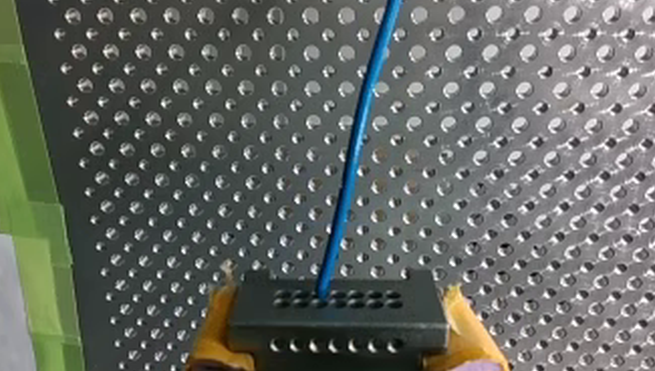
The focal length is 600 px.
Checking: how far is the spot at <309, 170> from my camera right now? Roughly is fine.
Approx. 377 millimeters
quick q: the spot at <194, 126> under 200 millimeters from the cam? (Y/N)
N
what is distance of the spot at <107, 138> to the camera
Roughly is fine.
Approx. 386 millimeters
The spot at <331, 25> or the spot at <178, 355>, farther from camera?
The spot at <178, 355>
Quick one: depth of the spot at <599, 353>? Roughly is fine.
Approx. 400 millimeters
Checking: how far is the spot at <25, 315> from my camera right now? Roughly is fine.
Approx. 447 millimeters
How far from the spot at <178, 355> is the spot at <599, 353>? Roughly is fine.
Approx. 295 millimeters
